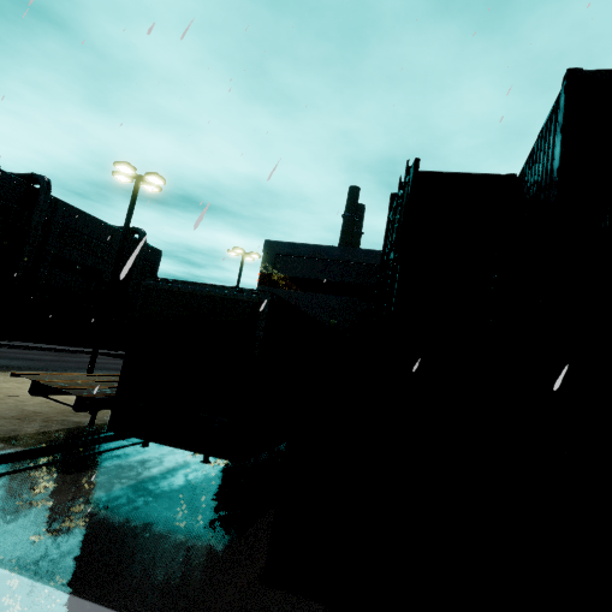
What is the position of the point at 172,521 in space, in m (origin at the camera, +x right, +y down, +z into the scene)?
(-2.24, 3.64, 6.68)

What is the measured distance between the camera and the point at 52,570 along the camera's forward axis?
4947 mm

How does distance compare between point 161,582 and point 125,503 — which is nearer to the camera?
point 161,582

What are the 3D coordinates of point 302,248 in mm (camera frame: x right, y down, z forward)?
(-172, -4151, 27524)

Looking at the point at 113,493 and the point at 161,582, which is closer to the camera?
the point at 161,582

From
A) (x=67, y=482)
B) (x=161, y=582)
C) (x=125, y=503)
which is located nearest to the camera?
(x=161, y=582)

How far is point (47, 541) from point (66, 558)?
57 cm

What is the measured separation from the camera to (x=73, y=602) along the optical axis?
4.39 meters

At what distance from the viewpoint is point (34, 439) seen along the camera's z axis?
363 inches

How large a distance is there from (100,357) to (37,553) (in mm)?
38291

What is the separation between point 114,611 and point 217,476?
4986 mm

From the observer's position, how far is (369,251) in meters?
26.1

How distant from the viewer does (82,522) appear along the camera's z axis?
6.24m

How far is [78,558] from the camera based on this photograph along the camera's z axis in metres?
5.27

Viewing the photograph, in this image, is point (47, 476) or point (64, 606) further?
point (47, 476)

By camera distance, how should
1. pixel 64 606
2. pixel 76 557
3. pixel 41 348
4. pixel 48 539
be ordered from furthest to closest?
1. pixel 41 348
2. pixel 48 539
3. pixel 76 557
4. pixel 64 606

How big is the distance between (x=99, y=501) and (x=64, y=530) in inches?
44.8

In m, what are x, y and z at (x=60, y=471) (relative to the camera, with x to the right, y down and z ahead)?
(-4.96, 3.37, 8.21)

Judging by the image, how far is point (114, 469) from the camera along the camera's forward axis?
8.79 metres

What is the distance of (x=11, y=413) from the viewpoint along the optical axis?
11346mm

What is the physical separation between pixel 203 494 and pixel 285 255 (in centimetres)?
2134

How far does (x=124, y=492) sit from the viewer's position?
7.61 m

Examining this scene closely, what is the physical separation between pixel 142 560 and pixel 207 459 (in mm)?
4776
